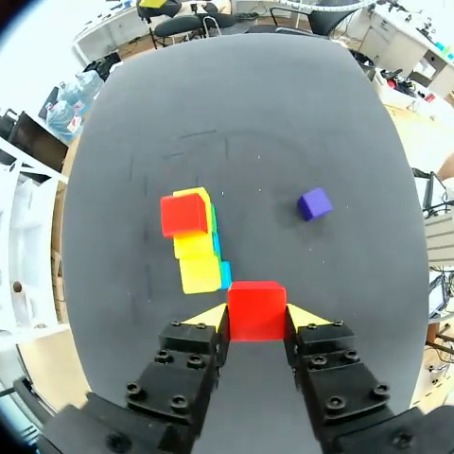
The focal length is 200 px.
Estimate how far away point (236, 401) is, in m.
0.218
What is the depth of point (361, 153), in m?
0.283
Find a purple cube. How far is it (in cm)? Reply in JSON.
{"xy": [315, 205], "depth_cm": 23.4}
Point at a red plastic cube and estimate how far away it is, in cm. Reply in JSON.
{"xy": [184, 212], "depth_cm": 14.1}
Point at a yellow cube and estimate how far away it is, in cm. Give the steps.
Position in the image: (201, 276)
Edges: (198, 256), (203, 293)
Size in pixels = √((203 - 198)² + (293 - 256)²) = 37 px
Actual size ≈ 3.2 cm
Distance from the camera = focal length · actual size / size in pixels = 200 · 3.2 / 37 = 17.3 cm
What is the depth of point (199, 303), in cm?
24.2
